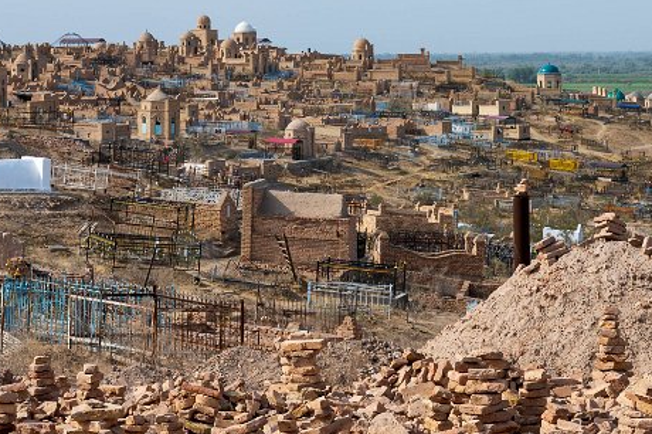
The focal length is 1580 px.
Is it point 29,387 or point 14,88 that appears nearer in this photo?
point 29,387

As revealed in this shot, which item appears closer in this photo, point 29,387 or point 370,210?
point 29,387

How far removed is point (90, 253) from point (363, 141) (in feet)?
81.0

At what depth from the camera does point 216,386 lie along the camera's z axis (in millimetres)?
12376

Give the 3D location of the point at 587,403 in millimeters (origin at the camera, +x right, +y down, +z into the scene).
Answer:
(1994, 1421, 12047)

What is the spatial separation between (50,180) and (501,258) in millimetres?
9453

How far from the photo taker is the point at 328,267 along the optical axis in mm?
27913

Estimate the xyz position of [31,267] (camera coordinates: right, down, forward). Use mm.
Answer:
(-4555, 779, 24493)

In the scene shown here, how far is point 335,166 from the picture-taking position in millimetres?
46739

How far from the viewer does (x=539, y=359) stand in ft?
48.8

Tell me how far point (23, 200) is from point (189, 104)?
2552cm

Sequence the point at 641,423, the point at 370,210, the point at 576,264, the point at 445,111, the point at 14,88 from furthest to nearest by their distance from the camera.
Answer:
the point at 445,111 → the point at 14,88 → the point at 370,210 → the point at 576,264 → the point at 641,423

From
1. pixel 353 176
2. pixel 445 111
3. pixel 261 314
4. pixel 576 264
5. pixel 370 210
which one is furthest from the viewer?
pixel 445 111

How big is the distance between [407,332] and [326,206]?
6.65 meters

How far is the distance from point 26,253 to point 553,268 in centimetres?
1260

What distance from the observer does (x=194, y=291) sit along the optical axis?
25082 millimetres

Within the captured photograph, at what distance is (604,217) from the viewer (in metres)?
16.7

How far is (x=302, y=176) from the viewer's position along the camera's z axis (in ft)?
145

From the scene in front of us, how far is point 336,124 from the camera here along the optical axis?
5645 cm

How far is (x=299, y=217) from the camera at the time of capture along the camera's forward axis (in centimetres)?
2878

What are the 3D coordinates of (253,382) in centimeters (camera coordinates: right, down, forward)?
(-79, 180, 1718)

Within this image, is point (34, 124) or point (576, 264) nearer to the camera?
point (576, 264)

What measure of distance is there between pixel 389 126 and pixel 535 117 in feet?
49.6
